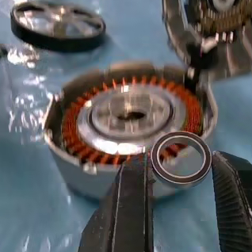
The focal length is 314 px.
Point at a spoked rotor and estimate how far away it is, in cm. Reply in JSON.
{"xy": [59, 24], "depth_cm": 27.9}
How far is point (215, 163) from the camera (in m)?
0.097
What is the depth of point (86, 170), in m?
0.144
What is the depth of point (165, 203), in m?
0.172
